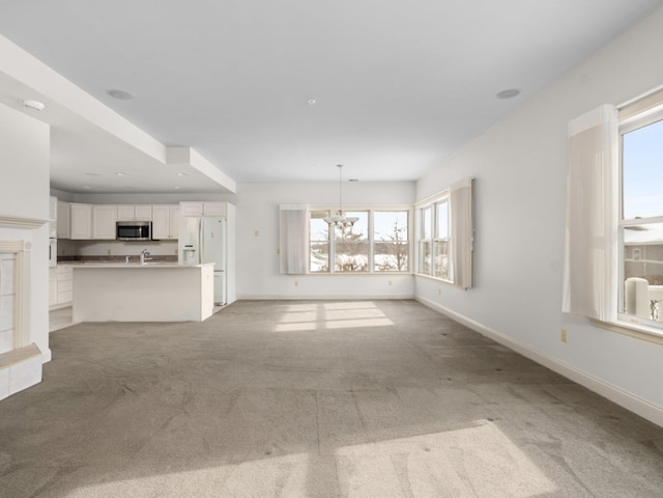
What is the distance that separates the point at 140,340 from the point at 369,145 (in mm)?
4221

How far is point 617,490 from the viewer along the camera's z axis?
169 cm

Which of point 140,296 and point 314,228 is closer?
point 140,296

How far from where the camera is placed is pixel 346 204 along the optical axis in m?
8.24

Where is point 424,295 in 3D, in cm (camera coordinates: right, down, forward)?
(200, 100, 753)

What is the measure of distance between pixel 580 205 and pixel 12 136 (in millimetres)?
5075

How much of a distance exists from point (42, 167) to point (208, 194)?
4602 mm

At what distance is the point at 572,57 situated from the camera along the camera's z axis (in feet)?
9.53

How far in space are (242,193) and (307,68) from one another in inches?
217

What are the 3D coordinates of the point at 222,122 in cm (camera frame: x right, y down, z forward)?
(-138, -159, 439)

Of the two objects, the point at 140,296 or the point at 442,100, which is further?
the point at 140,296

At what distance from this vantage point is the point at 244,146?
538 centimetres

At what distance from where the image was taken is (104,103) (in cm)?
378

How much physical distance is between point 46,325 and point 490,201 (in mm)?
5399

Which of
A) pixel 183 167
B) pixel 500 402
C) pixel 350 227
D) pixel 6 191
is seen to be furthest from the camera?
pixel 350 227

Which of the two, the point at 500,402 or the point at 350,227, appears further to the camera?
the point at 350,227

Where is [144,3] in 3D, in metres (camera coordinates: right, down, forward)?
(-1.20, -1.58, 2.24)

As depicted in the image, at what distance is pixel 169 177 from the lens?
643 centimetres

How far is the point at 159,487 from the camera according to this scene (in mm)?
1732

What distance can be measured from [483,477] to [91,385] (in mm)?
3166

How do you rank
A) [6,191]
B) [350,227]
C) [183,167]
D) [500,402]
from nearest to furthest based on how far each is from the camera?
[500,402]
[6,191]
[183,167]
[350,227]

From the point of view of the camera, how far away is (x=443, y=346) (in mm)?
4277

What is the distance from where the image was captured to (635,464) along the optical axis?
1.88 metres
